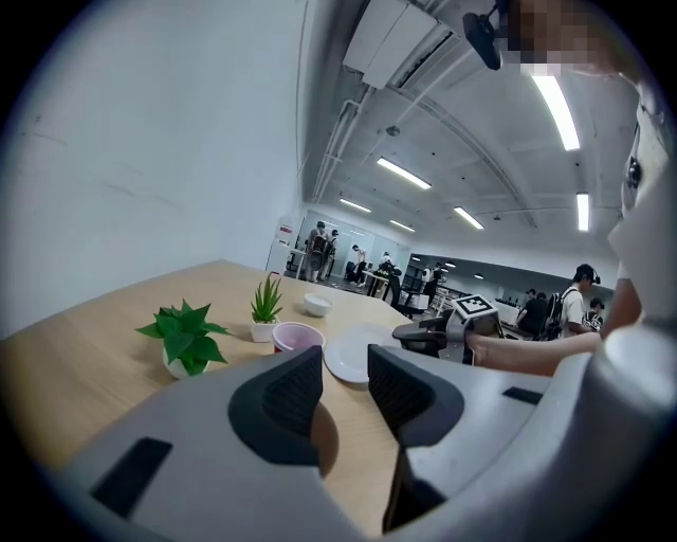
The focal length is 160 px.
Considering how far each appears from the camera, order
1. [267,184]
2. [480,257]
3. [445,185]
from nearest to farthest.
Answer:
[267,184]
[445,185]
[480,257]

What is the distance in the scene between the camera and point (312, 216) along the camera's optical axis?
4916 millimetres

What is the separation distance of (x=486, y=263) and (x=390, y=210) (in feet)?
11.787

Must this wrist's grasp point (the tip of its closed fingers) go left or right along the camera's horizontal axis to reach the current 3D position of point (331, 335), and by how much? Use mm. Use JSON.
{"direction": "left", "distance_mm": 37}

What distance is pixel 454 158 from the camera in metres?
2.517

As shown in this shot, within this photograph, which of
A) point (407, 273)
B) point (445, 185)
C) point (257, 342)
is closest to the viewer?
point (257, 342)

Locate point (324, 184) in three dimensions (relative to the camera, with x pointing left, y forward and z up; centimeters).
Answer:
(52.5, 425.3, 246.6)

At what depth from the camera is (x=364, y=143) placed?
3025 millimetres

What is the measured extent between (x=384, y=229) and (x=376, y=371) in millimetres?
5721

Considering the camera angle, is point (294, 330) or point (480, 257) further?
point (480, 257)

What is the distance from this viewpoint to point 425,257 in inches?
207.11

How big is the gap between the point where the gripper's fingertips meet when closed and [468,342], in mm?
218

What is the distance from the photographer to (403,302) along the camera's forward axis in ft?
9.036

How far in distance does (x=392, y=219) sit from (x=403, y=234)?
2.188ft

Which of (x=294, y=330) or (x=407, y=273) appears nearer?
(x=294, y=330)

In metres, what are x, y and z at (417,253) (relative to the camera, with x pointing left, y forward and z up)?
(-2.725, 5.493, 0.614)

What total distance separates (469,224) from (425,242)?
1.621 meters

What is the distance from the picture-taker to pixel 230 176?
655mm

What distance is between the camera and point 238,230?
1.002 metres

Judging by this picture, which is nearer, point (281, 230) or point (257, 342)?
point (257, 342)

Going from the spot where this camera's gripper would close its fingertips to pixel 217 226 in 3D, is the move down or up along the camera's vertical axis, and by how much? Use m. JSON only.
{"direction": "up", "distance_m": 0.288}

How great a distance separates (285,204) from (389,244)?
12.802 feet

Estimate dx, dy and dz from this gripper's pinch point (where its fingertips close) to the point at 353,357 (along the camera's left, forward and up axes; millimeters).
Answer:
(-14, 178, -116)

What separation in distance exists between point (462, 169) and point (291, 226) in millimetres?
3842

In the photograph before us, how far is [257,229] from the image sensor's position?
1.459 metres

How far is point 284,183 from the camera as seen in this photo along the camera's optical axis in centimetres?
194.3

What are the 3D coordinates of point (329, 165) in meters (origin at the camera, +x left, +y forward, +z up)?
(0.298, 3.282, 2.410)
